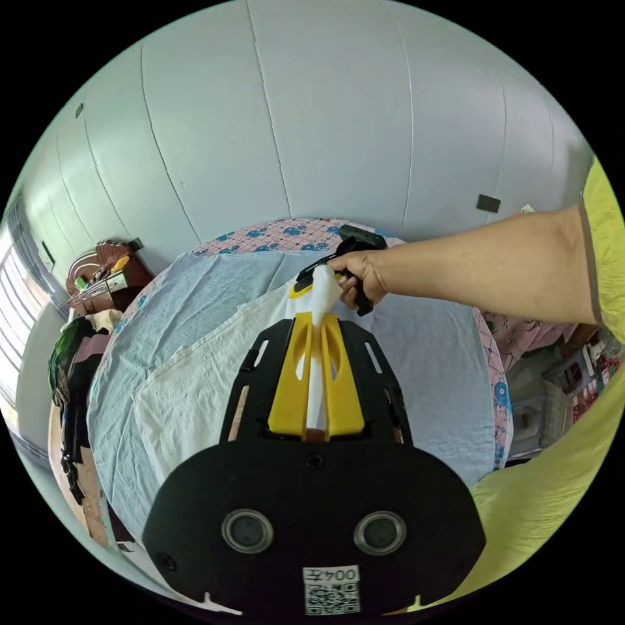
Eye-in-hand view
Input: The point at [455, 357] from the point at [376, 216], distance in centimetres? Leave out the unit.
Output: 96.6
Input: Camera-to-point at [206, 232] range in centimetres? Leave out the unit.
Output: 112.8
Input: Tell me if the point at [196, 375] is beyond 70 cm from the camera.
Output: no
Input: distance from camera to the point at [455, 357] in centimetres? Leave out the unit.
Output: 42.9
Input: More than 130 cm between the camera and the point at [376, 216]?
Output: no
Input: Estimate the real-world distance between the point at [206, 232] and the point at [159, 387]. (Unit: centimetres) Leave out the unit.
Output: 113.6
Input: Tell me the depth offset from the point at [159, 387] to the point at [215, 200]. (Unit: centimetres) Leave out the unit.
Output: 49.5
Input: What is the true 3D distance from the point at [190, 351] to the point at [196, 375] in centimetres? Leave out the unit.
Output: 10.1
